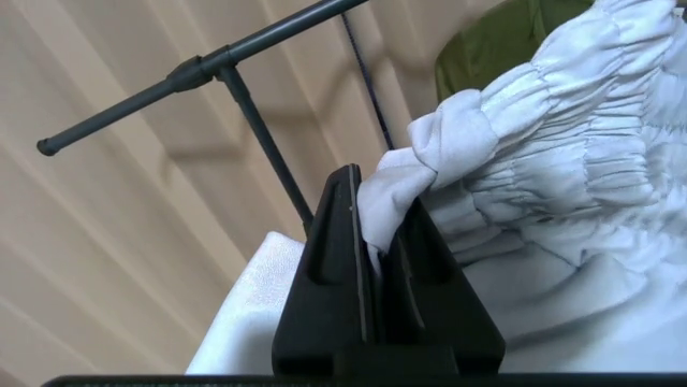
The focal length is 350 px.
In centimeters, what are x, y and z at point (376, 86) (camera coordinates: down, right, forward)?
(-19.9, 7.4, 63.8)

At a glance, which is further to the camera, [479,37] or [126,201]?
[126,201]

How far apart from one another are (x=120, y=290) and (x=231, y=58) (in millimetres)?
783

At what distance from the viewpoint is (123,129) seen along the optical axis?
711mm

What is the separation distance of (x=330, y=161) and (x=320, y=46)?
251mm

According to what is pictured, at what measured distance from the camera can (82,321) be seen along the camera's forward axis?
1.00 m

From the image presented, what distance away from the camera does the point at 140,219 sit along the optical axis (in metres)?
0.83

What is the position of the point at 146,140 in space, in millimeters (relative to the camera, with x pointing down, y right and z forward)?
(-111, -375, 699)

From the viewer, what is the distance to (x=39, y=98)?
693mm

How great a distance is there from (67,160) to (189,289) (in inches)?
16.68

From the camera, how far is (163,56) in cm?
64.0

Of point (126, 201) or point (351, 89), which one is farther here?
point (126, 201)

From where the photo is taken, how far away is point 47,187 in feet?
2.56

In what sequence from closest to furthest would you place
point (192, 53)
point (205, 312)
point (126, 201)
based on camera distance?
point (192, 53), point (126, 201), point (205, 312)

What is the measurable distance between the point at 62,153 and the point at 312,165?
522 millimetres

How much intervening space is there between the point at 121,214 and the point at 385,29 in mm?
690

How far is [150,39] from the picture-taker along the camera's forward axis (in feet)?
2.05

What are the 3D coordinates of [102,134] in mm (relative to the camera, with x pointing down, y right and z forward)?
(-129, -488, 737)

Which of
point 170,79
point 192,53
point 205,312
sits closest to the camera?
point 170,79

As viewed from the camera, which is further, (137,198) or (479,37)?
(137,198)

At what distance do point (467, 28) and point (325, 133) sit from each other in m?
0.34

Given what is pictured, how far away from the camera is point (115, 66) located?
606 millimetres

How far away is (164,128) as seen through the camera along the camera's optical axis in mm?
666
